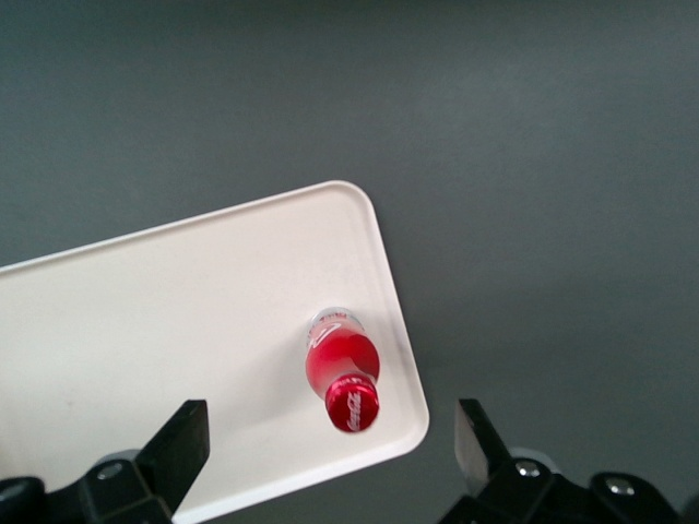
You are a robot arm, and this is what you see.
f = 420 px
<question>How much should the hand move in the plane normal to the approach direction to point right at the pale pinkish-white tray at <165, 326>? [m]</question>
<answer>left 0.161 m and down 0.033 m</answer>
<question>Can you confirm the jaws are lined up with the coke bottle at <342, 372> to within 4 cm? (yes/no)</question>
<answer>yes</answer>
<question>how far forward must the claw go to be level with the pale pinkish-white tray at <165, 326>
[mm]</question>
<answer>218 mm</answer>
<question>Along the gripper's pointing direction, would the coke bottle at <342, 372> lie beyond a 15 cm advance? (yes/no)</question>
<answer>no</answer>
